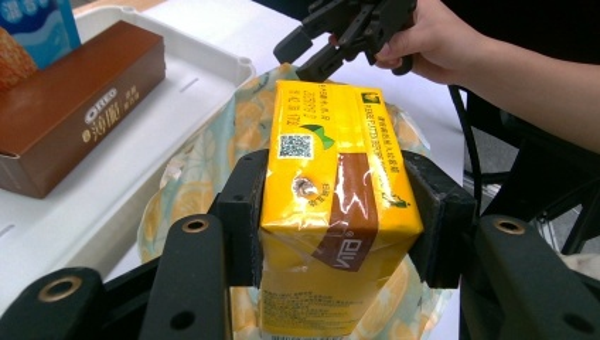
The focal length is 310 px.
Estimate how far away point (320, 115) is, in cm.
10.5
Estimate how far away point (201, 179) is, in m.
0.203
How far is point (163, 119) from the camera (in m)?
0.320
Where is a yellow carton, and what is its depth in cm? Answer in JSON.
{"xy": [343, 227], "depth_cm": 7.8}
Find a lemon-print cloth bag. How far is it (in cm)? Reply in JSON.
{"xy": [401, 316], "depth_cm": 18.3}
